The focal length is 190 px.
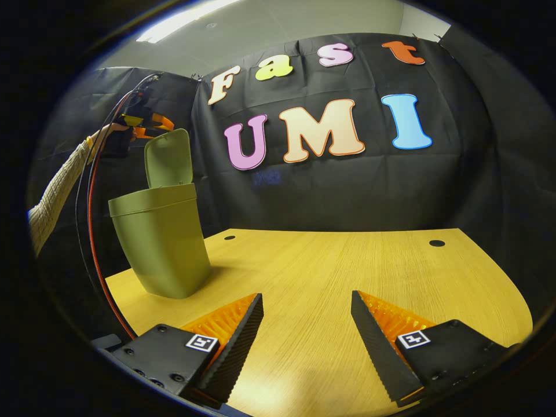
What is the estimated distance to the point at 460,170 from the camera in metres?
0.46

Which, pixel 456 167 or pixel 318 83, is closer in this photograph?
pixel 456 167

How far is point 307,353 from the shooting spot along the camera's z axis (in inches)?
7.21

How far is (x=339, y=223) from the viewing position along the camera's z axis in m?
0.75

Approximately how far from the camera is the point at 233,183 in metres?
1.02

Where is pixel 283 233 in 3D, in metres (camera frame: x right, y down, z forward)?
(0.024, 0.120, 0.828)

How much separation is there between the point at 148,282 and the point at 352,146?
2.763 ft

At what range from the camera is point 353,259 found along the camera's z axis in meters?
0.46

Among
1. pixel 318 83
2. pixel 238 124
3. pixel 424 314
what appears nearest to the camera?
pixel 424 314

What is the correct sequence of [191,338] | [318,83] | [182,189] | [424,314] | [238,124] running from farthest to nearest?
[238,124] → [318,83] → [182,189] → [424,314] → [191,338]

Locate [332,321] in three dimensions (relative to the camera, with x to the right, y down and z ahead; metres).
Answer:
(0.082, 0.200, 0.243)

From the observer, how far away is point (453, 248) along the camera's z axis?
14.50 inches

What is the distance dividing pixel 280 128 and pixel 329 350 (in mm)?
903

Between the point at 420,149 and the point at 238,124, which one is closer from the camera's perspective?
the point at 420,149

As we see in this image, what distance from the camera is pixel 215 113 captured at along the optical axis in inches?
41.65

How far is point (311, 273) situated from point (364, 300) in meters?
0.33

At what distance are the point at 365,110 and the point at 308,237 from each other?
0.62 metres

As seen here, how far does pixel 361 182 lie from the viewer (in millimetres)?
678

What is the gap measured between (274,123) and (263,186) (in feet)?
1.17

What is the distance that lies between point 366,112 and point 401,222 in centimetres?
52.1

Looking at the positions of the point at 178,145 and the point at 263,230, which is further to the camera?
the point at 263,230

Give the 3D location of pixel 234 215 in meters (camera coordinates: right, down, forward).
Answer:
(-0.246, 0.037, 1.057)

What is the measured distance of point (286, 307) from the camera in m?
0.30
